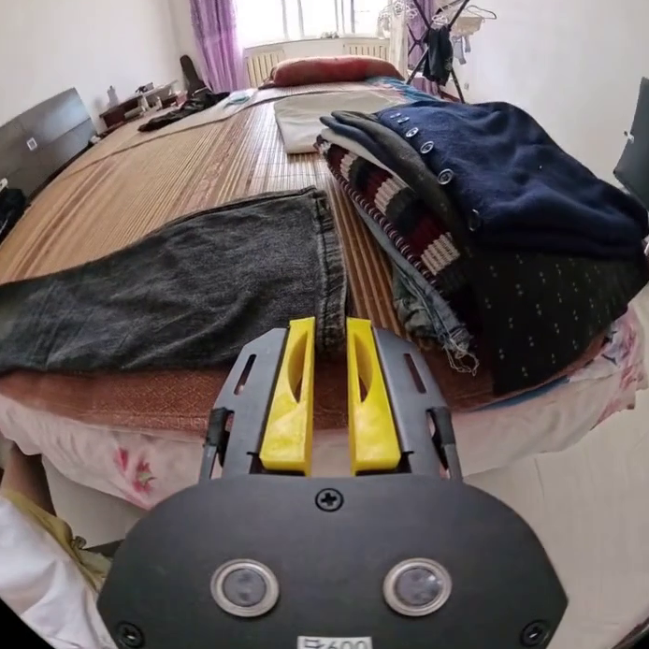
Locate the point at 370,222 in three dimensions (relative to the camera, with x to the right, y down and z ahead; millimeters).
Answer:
(55, -120, 292)

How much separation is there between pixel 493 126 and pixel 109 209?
785 mm

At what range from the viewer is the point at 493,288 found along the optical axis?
0.485 ft

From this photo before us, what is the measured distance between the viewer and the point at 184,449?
0.706 feet

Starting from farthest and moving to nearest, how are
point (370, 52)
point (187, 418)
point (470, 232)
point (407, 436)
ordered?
point (370, 52) → point (187, 418) → point (470, 232) → point (407, 436)

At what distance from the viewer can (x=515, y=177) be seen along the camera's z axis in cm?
17.0

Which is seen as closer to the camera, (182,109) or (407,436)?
(407,436)

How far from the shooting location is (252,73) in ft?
8.416

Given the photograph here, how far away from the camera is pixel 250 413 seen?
72 millimetres

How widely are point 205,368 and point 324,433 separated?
0.115 m

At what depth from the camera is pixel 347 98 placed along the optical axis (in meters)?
0.563

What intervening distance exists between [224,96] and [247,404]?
1.822m

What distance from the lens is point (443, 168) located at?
0.543 ft

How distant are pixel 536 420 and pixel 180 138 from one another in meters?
1.151

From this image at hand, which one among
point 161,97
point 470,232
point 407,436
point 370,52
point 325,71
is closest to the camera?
point 407,436

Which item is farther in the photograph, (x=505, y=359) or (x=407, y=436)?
(x=505, y=359)

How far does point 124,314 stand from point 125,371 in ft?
0.236

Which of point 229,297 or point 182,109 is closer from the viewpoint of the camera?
point 229,297

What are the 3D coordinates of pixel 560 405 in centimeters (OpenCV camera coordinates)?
(25.4, 9.8, 21.1)

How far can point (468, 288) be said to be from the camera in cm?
18.5

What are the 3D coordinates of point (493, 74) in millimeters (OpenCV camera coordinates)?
(1746, -2505, 1537)

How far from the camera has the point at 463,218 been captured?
0.494 ft
